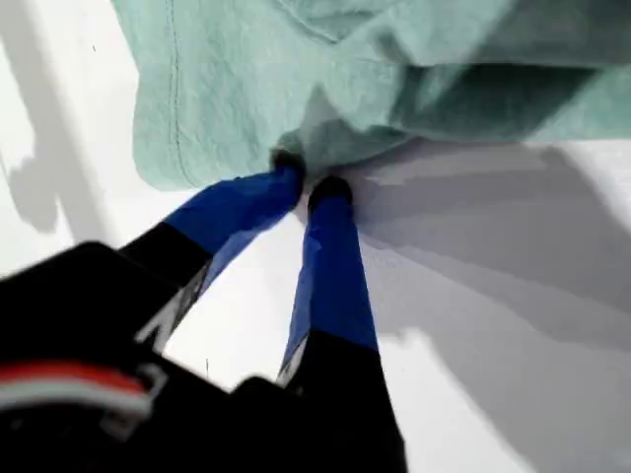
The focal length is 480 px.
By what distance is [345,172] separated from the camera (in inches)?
6.00
